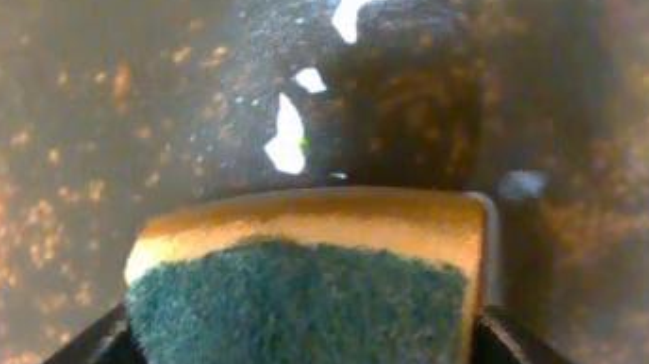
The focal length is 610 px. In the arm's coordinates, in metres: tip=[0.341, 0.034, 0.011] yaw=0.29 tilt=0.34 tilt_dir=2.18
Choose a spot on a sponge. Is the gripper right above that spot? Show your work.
Sponge: pixel (310, 330)
Spot straight below the gripper: (304, 337)
Error right in the picture ≈ 0.002 m
Error up in the picture ≈ 0.006 m
Picture right, in the arm's axes = (cos(yaw), sin(yaw)) = (cos(0.29), sin(0.29)) = (0.958, 0.286)
Picture up, in the arm's axes = (-sin(yaw), cos(yaw)) = (-0.286, 0.958)
Move = error right × picture right + error up × picture up = 0.002 × (0.958, 0.286) + 0.006 × (-0.286, 0.958) = (0.000, 0.006) m
Goal = tip + move = (0.341, 0.034) + (0.000, 0.006) = (0.341, 0.040) m
Distance to move = √(0.000² + 0.006²) = 0.006 m
Lined up (within 0.02 m)? 0.006 < 0.02, so yes
